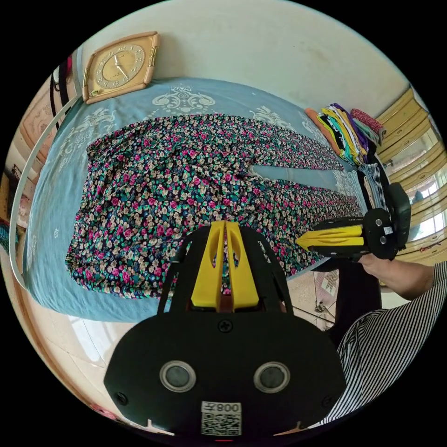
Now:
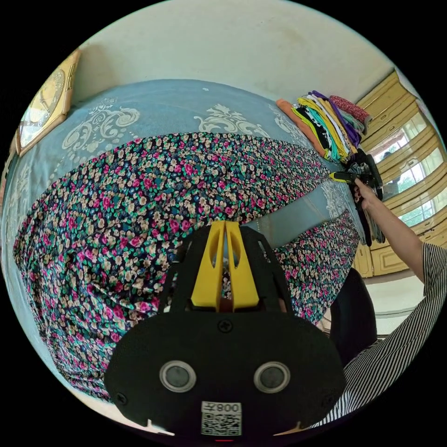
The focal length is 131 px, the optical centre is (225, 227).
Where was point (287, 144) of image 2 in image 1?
[309, 138]
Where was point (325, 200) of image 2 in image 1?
[335, 180]
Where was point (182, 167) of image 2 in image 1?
[246, 133]
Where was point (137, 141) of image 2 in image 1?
[220, 114]
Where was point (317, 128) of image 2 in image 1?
[335, 132]
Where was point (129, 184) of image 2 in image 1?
[218, 132]
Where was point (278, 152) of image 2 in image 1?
[301, 141]
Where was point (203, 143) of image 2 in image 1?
[256, 125]
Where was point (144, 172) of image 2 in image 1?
[225, 130]
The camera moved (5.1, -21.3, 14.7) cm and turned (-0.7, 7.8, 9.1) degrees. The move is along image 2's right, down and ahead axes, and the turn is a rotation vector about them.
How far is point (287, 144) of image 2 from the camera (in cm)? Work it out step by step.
In image 1: (309, 138)
Lens distortion: too large to triangulate
Depth ≈ 40.3 cm
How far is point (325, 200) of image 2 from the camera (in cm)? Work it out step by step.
In image 1: (335, 180)
Lens distortion: too large to triangulate
Depth ≈ 40.1 cm
